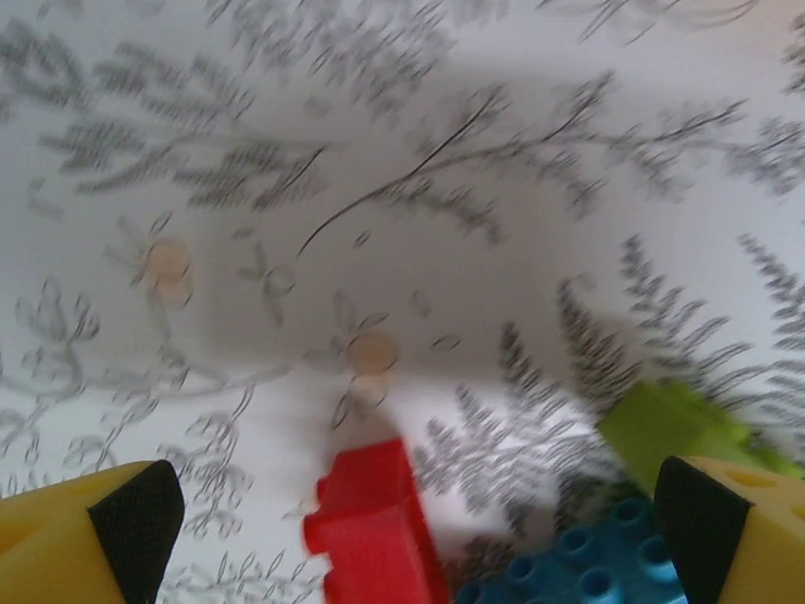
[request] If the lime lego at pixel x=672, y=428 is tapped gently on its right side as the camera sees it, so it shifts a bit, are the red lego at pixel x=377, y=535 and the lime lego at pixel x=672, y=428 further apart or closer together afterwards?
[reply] Closer together
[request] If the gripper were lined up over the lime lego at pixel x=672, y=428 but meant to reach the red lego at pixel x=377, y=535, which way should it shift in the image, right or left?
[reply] Left
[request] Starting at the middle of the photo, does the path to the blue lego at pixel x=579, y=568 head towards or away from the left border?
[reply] Away from
